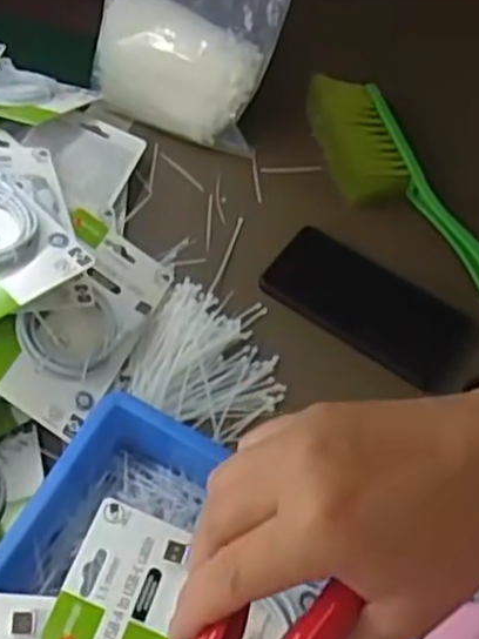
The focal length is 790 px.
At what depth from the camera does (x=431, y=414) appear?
29.1cm

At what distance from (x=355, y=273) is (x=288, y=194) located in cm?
10.3

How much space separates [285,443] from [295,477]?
0.72 inches

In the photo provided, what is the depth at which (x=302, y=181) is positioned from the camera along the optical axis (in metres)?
0.753

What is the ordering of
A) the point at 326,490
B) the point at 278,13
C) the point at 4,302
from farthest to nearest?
the point at 278,13 > the point at 4,302 > the point at 326,490

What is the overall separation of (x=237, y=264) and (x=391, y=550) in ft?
1.453

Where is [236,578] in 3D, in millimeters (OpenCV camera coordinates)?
(-1, 86, 274)

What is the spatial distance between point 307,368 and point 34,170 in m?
0.281

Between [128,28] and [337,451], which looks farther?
[128,28]

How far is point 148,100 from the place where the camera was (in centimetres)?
74.7

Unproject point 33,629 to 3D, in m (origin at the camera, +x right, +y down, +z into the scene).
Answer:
(-0.122, 0.182, 0.477)

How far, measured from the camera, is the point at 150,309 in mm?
633

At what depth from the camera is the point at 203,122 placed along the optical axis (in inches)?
29.26

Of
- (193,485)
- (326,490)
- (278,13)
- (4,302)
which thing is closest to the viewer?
(326,490)

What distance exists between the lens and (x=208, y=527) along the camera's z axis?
0.294m

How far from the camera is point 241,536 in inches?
11.09

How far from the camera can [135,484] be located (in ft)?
1.878

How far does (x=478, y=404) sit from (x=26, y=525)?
1.134 ft

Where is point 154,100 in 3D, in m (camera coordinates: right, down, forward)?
(-0.082, -0.213, 0.746)

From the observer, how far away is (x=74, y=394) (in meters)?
0.569

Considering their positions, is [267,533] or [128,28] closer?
[267,533]

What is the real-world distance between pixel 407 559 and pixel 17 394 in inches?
13.65

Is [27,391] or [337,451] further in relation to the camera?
[27,391]
